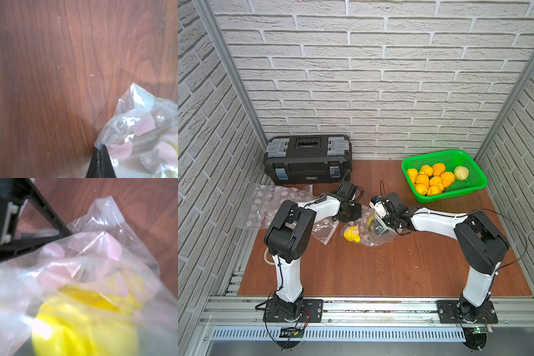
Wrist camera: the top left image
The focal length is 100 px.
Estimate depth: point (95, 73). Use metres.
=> 0.09 metres
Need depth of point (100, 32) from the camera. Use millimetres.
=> 82 millimetres
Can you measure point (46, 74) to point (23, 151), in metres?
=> 0.06 metres
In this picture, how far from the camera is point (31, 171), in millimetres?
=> 84 millimetres
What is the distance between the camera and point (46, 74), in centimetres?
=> 8 centimetres
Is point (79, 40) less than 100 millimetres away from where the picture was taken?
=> Yes
